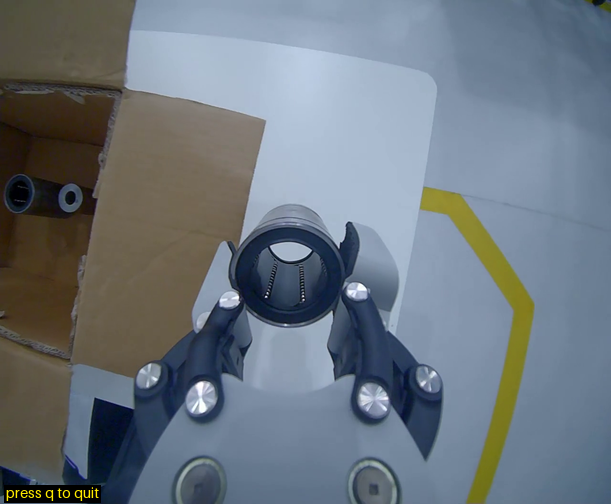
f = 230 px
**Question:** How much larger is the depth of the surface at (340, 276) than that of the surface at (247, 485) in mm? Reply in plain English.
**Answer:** Something like 57mm.

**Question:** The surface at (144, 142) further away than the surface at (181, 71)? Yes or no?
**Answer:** No

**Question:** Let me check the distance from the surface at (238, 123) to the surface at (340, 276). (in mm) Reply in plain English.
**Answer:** About 153mm, straight-line.

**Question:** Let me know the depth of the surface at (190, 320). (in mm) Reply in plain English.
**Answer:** It's roughly 177mm from the lens.

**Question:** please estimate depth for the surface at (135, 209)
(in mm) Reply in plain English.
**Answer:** 176mm or so.

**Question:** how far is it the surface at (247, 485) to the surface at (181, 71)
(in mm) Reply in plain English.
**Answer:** About 478mm, straight-line.

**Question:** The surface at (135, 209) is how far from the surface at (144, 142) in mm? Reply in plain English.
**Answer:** My estimate is 54mm.

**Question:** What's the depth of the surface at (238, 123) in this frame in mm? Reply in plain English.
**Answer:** The camera is 180mm from the surface at (238, 123).

